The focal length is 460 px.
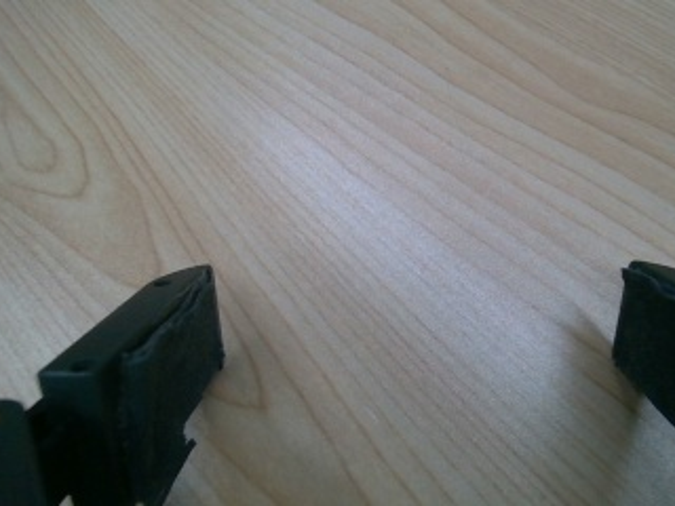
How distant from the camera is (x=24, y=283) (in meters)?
0.114

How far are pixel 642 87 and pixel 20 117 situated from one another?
0.185m

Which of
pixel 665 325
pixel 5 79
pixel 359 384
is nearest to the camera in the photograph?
pixel 665 325

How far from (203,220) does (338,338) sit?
47 millimetres

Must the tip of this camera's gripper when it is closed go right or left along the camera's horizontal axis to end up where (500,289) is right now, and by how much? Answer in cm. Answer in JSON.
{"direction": "right", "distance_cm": 1.9}

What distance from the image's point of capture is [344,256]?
0.364 ft

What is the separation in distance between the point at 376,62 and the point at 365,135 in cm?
3.1

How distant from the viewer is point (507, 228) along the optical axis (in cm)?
11.2

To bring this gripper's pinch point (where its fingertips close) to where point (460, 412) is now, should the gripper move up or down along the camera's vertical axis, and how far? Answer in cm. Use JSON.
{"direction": "down", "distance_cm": 2.4}

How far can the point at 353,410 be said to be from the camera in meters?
0.094

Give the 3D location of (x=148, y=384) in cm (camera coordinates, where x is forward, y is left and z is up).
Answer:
(6.4, 2.5, -1.8)

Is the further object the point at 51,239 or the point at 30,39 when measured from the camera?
the point at 30,39

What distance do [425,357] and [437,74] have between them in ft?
0.290

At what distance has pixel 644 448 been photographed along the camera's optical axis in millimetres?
86

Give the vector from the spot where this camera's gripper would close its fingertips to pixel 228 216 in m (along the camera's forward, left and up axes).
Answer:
(0.008, 0.046, 0.018)

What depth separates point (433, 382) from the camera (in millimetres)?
95

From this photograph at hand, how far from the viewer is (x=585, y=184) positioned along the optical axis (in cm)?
11.6

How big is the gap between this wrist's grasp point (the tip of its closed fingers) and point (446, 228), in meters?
0.017

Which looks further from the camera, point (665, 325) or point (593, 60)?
point (593, 60)

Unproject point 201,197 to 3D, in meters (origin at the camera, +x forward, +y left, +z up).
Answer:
(0.122, 0.035, 0.014)

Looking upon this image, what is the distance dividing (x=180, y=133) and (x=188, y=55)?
33mm

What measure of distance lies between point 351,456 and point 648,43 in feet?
0.510

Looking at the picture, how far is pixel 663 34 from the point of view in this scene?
0.464ft

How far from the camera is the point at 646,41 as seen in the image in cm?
14.1

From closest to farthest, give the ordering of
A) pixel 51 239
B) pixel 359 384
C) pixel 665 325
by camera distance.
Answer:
pixel 665 325
pixel 359 384
pixel 51 239

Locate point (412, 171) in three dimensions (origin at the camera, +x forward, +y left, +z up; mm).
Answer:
(122, -20, 22)
